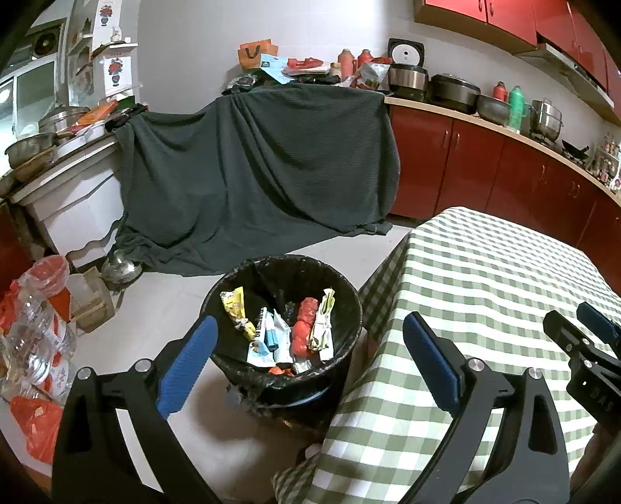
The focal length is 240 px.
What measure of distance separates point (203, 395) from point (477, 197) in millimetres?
1660

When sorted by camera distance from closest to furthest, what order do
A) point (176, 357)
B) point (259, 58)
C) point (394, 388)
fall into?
1. point (176, 357)
2. point (394, 388)
3. point (259, 58)

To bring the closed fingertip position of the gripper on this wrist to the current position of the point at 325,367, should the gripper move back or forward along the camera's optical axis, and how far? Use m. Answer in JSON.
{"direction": "forward", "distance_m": 0.110}

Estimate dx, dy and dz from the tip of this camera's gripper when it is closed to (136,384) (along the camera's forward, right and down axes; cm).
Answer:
(-7.9, -5.5, 0.8)

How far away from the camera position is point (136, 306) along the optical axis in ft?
2.982

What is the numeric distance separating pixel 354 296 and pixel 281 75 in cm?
148.4

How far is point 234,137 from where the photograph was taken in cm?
130.3

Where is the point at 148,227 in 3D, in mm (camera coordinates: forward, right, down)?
(1131, -921, -132)

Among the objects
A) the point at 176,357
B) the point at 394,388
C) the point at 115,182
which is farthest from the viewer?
the point at 115,182

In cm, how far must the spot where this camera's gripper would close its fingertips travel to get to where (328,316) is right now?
22.6

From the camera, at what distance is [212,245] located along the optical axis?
1.273m

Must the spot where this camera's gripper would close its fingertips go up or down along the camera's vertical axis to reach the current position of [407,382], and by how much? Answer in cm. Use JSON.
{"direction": "down", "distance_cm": 7.7}

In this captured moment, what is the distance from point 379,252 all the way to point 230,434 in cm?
108.4

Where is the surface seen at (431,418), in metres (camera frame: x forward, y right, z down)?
(0.138, 0.096, 0.134)

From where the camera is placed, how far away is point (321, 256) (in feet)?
4.017

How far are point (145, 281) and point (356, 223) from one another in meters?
1.238

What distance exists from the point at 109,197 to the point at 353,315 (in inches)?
57.56

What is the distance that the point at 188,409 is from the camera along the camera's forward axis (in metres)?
0.597

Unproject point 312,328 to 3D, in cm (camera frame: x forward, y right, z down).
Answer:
(34.0, 0.3, 11.6)

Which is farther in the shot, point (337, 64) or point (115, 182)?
point (337, 64)

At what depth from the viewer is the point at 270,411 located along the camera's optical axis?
0.347 metres

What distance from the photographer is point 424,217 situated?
135.1 centimetres

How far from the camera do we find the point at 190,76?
156.4cm

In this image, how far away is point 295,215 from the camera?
1.461m

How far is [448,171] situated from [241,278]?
1263 mm

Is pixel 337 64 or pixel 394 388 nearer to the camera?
pixel 394 388
